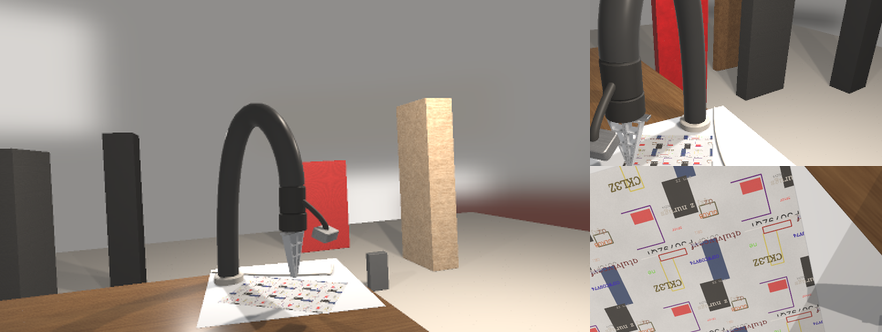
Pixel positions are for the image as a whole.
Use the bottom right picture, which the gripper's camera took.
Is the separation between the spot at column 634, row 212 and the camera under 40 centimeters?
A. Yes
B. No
A.
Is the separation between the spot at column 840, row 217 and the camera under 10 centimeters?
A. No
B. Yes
A.
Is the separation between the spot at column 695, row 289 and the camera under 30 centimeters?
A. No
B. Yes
B.
